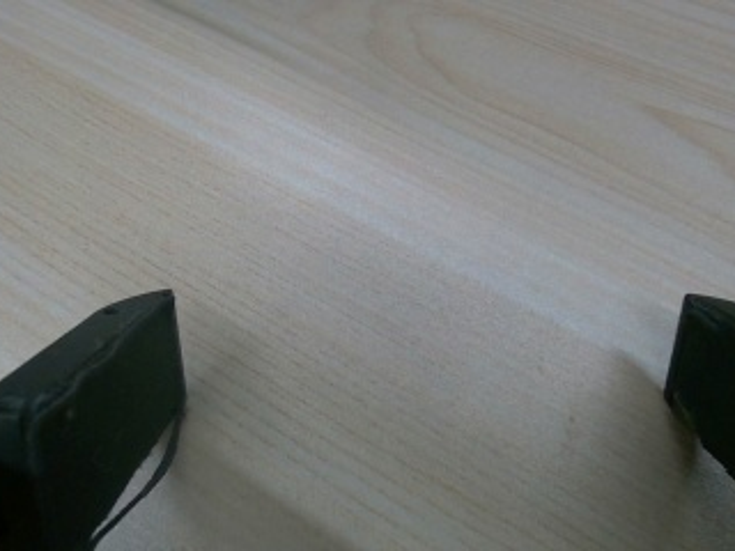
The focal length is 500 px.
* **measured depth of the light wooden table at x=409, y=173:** 123 mm
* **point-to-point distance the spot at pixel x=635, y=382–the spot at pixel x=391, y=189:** 67 mm
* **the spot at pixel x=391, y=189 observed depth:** 120 mm
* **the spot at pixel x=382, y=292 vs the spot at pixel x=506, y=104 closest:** the spot at pixel x=382, y=292
